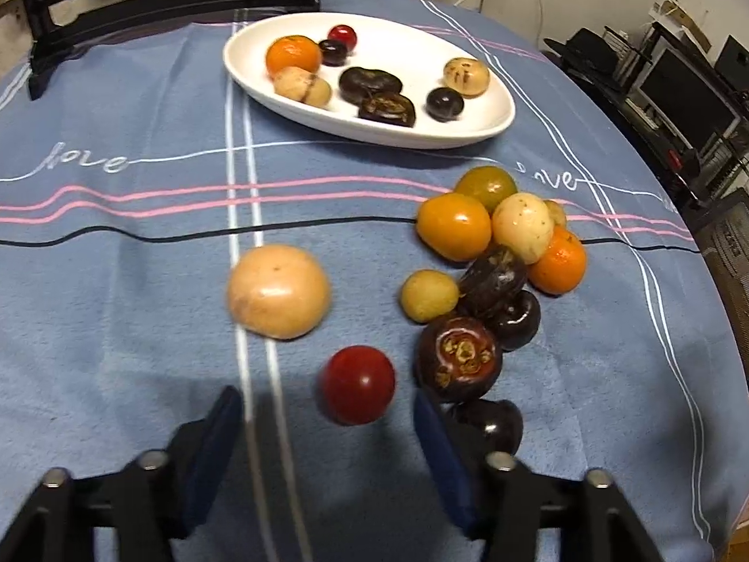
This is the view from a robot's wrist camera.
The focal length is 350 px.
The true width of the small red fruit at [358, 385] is 3 centimeters.
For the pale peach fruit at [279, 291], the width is 5 centimeters.
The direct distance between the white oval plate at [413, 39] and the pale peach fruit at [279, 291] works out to 35 centimeters.
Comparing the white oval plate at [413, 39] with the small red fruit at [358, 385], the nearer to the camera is the small red fruit.
